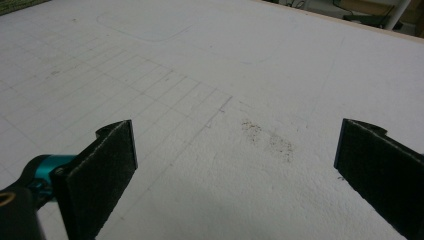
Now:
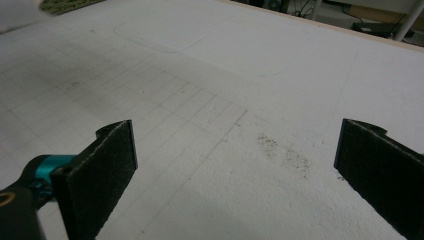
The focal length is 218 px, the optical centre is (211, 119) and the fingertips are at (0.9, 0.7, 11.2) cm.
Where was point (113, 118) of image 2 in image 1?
[94, 107]
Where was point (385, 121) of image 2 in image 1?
[369, 105]
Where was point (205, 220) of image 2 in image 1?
[186, 205]
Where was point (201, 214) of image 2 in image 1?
[183, 199]
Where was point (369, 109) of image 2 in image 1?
[353, 94]
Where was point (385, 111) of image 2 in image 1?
[369, 96]
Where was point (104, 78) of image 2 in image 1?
[86, 67]
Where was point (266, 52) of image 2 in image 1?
[252, 40]
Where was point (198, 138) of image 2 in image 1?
[181, 125]
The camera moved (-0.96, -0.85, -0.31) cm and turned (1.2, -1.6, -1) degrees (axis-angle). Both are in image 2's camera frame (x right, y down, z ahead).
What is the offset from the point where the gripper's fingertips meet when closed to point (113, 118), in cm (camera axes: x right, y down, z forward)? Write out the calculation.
Same point in image 1: (94, 107)
Lens distortion: small
Corrected for the turn = (94, 107) rotated by (-1.2, 1.6, 1) degrees = (102, 110)
Disparity in x = 102 - 113 = -11 px
Pixels from centre = 102 - 211 = -109 px
Depth = (focal length · move right - pixels from centre · move ahead) / disparity = (218 · (-0.96) - (-109) · (-0.31)) / (-11) = (-209.28 - 33.79) / (-11) = -243.07 / (-11) = 22.1 cm
Right of the camera = (x - centre x) · depth / focal length = (113 - 211) · 22.1 / 218 = -9.9 cm
Down from the camera = (y - centre y) · depth / focal length = (118 - 119) · 22.1 / 218 = -0.1 cm
Offset = (right, down, depth) - fingertips = (-9.9, -0.1, 22.1) - (0.9, 0.7, 11.2) = (-10.8, -0.8, 10.9) cm
Is that point where the fingertips would close? no
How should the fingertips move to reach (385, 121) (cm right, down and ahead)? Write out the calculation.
Same point in image 1: (369, 105)
Lens distortion: small
Corrected for the turn = (369, 105) rotated by (-1.2, 1.6, 1) degrees = (378, 112)
Disparity in y = 112 - 121 = -9 px, too small to triangulate
Depth ≈ 21.7 cm
Right of the camera ≈ 17.5 cm
Down from the camera ≈ 0.2 cm
Offset = (right, down, depth) - fingertips = (17.5, 0.2, 21.7) - (0.9, 0.7, 11.2) = (16.6, -0.5, 10.5) cm
Is that point where the fingertips would close? no
